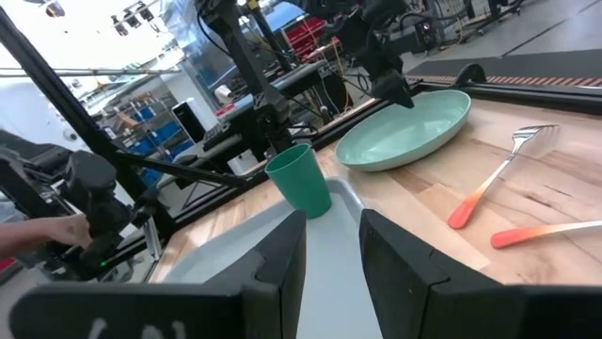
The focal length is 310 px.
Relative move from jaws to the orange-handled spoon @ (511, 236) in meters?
0.180 m right, then 0.099 m down, then 0.144 m forward

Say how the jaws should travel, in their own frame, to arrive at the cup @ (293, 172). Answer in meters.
0.027 m left, then 0.106 m down, then 0.327 m forward

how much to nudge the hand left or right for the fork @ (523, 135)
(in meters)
0.285 m right

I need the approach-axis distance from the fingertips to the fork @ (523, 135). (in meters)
0.303 m

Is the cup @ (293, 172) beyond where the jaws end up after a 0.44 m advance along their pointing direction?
no

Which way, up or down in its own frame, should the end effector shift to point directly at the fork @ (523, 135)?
down

